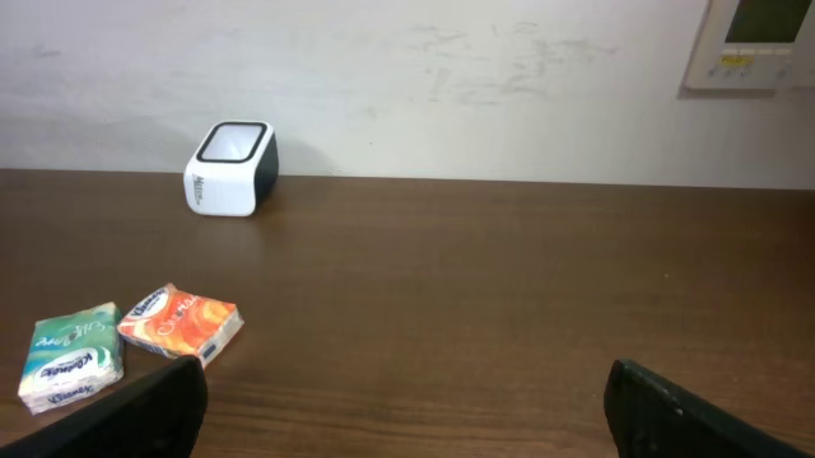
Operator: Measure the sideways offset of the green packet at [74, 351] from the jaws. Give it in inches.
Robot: Seen from the wrist camera, the green packet at [74, 351] is offset from the fingertips by 9.1 inches to the left.
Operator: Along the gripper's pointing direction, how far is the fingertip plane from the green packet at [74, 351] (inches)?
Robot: The approach-axis offset between the TCP and the green packet at [74, 351] is 5.9 inches.
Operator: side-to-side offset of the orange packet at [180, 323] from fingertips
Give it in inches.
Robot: The side offset from the fingertips to the orange packet at [180, 323] works out to 6.7 inches to the left.
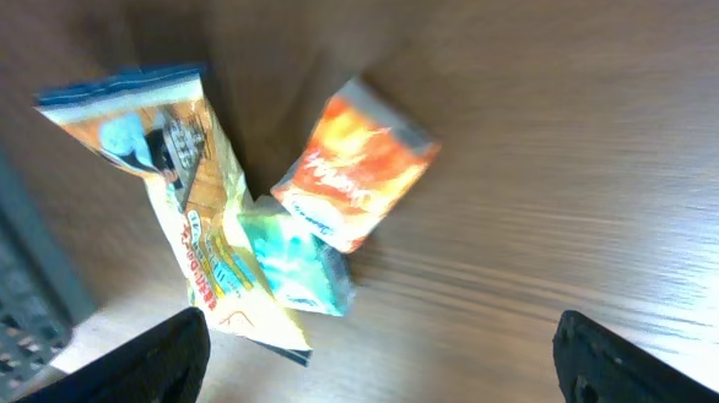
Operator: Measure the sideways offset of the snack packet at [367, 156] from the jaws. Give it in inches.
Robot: Seen from the wrist camera, the snack packet at [367, 156] is offset from the fingertips by 0.2 inches to the left.
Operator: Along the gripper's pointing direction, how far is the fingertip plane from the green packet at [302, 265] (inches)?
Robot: The approach-axis offset between the TCP and the green packet at [302, 265] is 4.8 inches.
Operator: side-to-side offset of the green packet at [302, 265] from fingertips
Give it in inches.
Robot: The side offset from the fingertips to the green packet at [302, 265] works out to 1.8 inches to the left.
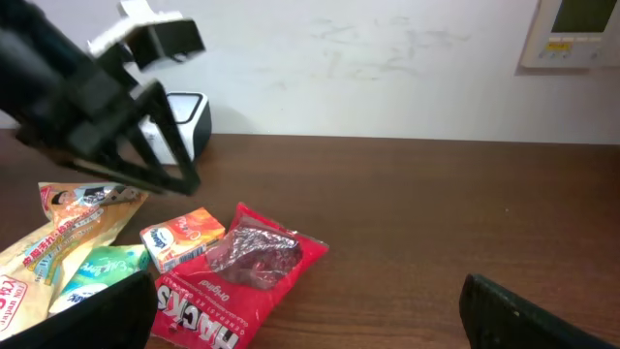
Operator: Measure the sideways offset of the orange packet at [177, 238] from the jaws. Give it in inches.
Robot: Seen from the wrist camera, the orange packet at [177, 238] is offset from the fingertips by 5.3 inches to the left.
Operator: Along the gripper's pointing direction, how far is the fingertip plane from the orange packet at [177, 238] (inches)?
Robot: The approach-axis offset between the TCP and the orange packet at [177, 238] is 7.5 inches.
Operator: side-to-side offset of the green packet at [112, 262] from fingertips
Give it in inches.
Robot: The side offset from the fingertips to the green packet at [112, 262] works out to 7.2 inches to the left.
